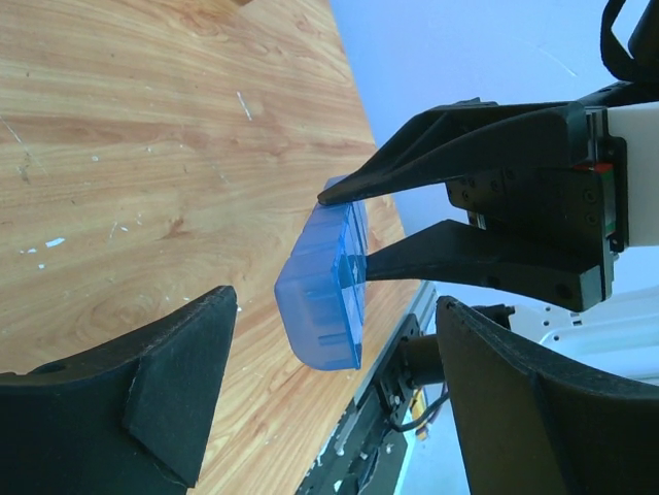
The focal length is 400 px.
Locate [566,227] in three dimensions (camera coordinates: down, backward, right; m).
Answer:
(-0.010, -0.174, 0.101)

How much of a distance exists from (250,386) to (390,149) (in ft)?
0.59

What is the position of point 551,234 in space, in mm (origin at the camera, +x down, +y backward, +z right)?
(-8, -183, 99)

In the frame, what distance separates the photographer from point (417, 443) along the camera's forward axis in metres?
0.51

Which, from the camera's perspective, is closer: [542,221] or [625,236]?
[625,236]

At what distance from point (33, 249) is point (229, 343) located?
0.347 ft

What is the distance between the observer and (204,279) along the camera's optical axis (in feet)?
0.86

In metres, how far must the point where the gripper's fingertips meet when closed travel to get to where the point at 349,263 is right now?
0.02

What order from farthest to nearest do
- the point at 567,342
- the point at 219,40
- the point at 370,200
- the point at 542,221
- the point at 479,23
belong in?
1. the point at 479,23
2. the point at 370,200
3. the point at 567,342
4. the point at 219,40
5. the point at 542,221

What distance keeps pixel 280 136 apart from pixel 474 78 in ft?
1.52

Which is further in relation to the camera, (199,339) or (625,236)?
(625,236)

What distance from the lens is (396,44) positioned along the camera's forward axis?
0.74 meters

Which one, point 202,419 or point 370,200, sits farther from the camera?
point 370,200

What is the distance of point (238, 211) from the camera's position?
1.024 feet

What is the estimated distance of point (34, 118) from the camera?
7.49 inches

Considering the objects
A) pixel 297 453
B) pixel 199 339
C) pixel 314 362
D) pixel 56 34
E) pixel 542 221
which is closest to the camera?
pixel 199 339

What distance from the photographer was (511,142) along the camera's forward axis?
157 millimetres

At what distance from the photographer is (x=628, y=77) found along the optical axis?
19.6 cm

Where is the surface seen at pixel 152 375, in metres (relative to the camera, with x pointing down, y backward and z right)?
(0.026, -0.085, -0.039)

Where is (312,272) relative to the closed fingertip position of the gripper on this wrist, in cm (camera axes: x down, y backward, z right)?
(-1.2, 2.0, -0.7)

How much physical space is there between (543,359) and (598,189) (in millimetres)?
98

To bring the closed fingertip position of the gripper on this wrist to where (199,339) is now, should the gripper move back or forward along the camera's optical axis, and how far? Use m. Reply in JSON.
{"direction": "back", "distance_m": 0.037}

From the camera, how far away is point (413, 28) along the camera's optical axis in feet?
2.37

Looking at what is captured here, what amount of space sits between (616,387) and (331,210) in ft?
0.47

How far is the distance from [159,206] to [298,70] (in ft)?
1.03

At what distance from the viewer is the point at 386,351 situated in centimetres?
50.3

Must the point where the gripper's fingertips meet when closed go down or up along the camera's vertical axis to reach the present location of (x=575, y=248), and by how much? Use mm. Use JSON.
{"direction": "up", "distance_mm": 20}
